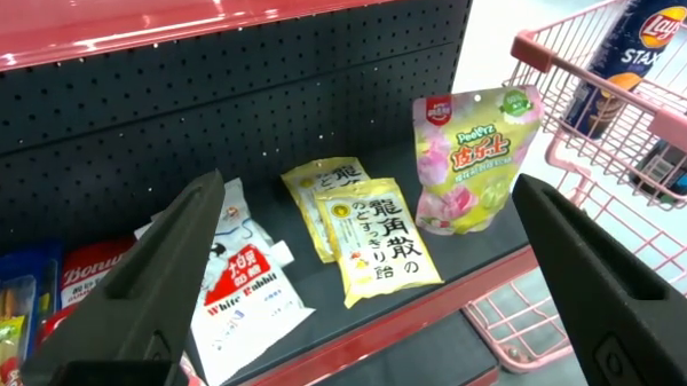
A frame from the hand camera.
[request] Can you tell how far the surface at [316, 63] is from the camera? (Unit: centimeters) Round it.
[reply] 54 centimeters
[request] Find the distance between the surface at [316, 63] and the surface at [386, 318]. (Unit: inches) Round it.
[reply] 14 inches
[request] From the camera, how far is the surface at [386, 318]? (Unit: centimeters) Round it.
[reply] 47 centimeters
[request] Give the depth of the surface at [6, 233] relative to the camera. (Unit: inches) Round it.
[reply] 19 inches
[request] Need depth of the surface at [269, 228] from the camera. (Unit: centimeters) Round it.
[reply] 55 centimeters
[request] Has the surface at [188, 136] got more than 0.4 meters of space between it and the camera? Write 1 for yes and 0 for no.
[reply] 1
